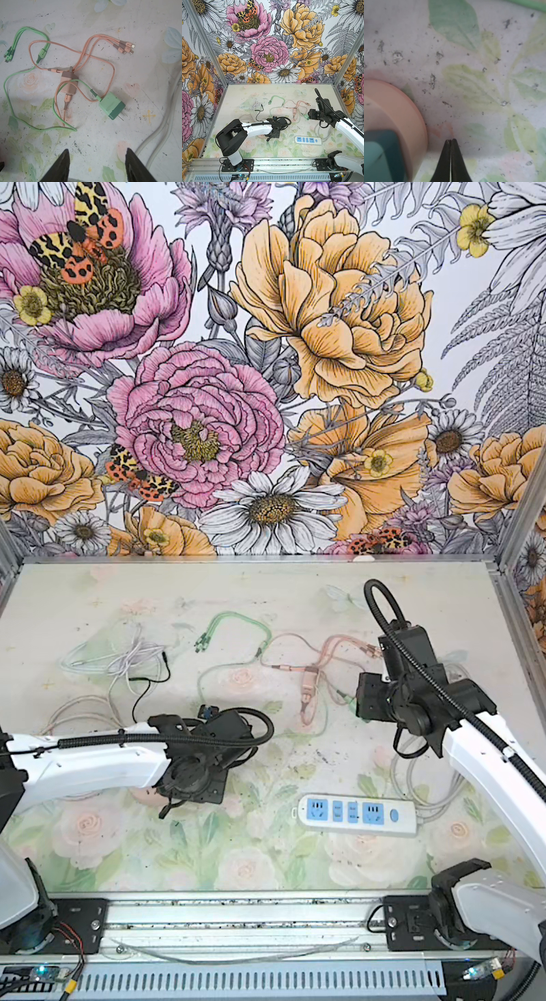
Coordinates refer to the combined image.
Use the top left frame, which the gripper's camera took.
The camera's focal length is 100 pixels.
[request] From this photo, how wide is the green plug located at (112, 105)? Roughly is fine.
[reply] Best guess: 44 millimetres.
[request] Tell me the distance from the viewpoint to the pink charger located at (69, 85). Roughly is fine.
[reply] Looks like 228 millimetres.
